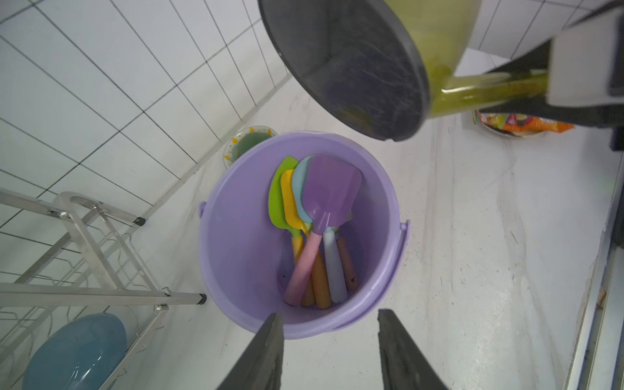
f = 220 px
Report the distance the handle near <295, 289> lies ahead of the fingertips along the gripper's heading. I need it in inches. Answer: 6.0 inches
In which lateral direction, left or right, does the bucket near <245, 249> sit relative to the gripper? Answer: left
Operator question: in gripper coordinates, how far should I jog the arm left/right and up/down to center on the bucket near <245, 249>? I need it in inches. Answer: left 3.9 inches / down 3.8 inches
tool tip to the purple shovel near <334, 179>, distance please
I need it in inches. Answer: 7.3 inches
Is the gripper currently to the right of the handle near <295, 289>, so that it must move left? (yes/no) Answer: yes
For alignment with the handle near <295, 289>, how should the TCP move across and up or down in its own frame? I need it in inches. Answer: left 1.4 inches / down 6.0 inches
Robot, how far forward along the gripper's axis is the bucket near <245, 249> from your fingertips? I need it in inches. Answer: 6.3 inches
